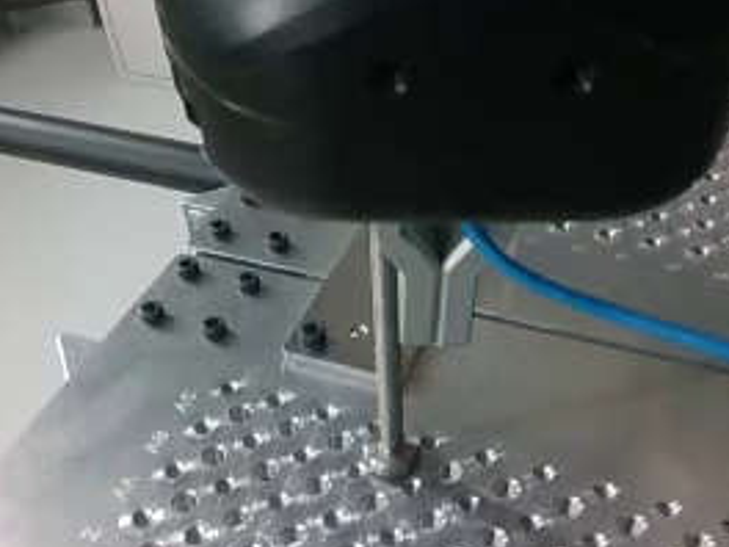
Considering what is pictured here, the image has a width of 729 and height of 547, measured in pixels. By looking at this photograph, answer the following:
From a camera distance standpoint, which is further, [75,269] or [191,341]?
[75,269]

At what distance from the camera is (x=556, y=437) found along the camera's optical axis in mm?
295

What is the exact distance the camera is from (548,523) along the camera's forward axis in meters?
0.269

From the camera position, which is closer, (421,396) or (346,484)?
(346,484)

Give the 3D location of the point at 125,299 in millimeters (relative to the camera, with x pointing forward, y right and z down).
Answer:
(1454, -412, 45)

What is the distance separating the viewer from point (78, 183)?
5.585 feet

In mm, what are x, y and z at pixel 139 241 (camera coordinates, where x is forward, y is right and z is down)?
(1559, -417, -59)

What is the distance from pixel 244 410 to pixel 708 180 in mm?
254

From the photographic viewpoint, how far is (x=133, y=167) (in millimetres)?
509

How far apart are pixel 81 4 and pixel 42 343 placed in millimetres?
1264

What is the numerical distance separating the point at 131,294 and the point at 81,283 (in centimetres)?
9.9

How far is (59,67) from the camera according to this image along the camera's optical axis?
2043 millimetres

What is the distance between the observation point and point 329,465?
29.0 cm

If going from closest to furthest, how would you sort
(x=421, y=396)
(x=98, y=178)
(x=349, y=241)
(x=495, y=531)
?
(x=495, y=531)
(x=421, y=396)
(x=349, y=241)
(x=98, y=178)

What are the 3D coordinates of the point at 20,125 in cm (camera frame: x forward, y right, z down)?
(53.2, -21.7, -9.3)

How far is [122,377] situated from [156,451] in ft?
0.137

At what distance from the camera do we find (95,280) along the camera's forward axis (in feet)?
4.893

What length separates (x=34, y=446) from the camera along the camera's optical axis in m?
0.303

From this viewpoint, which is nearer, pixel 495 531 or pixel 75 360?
pixel 495 531

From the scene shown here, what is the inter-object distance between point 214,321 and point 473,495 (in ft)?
0.427

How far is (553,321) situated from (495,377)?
39mm

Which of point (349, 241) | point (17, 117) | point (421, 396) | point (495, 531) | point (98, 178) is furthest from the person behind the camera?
point (98, 178)

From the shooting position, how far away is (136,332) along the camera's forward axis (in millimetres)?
346
